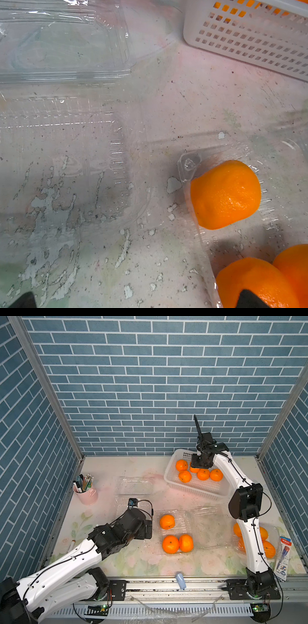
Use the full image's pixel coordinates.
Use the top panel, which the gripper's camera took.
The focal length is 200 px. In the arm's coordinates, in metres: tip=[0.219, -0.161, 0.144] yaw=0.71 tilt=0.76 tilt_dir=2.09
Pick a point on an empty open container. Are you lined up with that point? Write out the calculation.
Empty open container: pixel (46, 158)
Where the gripper would land, going straight down: (114, 262)
Gap right in the picture ≈ -0.083 m
Gap up in the picture ≈ 0.108 m
Picture right, in the arm's axes = (cos(yaw), sin(yaw)) = (cos(0.71), sin(0.71)) = (0.758, 0.652)
Picture up, in the arm's axes = (-sin(yaw), cos(yaw)) = (-0.652, 0.758)
Move = gap right × picture right + gap up × picture up = -0.083 × (0.758, 0.652) + 0.108 × (-0.652, 0.758) = (-0.133, 0.028) m
Target = tip + move = (0.219, -0.161) + (-0.133, 0.028) = (0.086, -0.133) m
Length of the move = √((-0.133)² + 0.028²) = 0.136 m
Lined up (within 0.02 m)? 0.136 ≥ 0.02, so no
